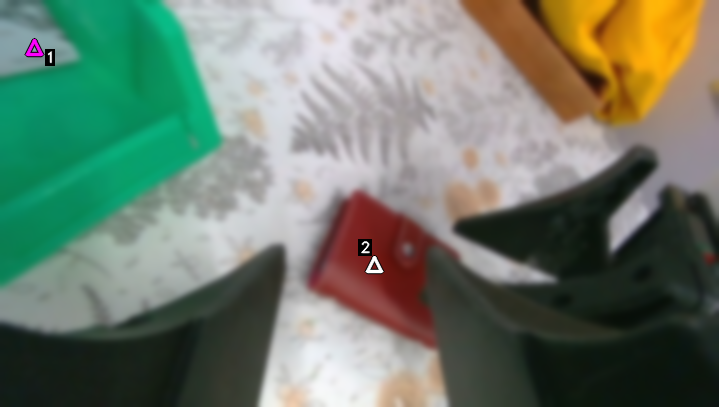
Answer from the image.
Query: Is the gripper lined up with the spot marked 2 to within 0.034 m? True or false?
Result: False
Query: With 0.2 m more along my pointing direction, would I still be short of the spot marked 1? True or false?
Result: False
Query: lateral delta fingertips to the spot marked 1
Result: Left: 0.171 m
